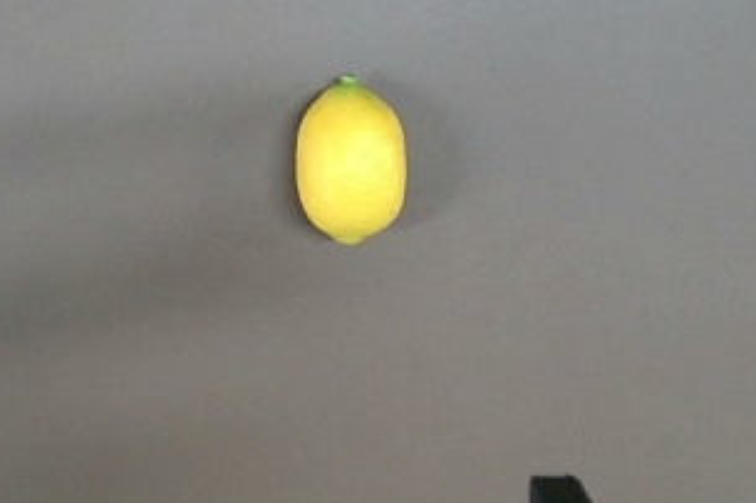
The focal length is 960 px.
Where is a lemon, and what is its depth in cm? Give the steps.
Location: (348, 137)
Opposite edges: (350, 78), (350, 244)
Span in pixels = 244 - 78 = 166 px
Actual span ≈ 9.2 cm
Depth = focal length * actual span / span in pixels = 960 * 9.2 / 166 = 53.2 cm
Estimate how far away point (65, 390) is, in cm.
59.4
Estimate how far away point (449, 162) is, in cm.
56.6
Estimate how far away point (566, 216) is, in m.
0.570
